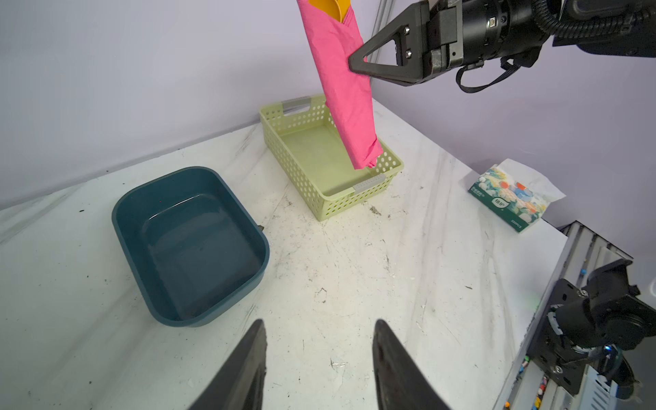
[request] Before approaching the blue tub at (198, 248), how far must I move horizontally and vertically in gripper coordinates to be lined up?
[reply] 8.2 inches left / 6.2 inches down
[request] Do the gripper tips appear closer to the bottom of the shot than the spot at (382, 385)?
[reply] no
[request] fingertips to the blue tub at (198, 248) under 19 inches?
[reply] yes
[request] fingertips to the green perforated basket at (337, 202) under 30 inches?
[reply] yes
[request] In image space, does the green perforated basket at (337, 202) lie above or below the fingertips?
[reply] above
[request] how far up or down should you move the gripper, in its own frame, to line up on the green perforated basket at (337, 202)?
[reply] 4.4 inches down
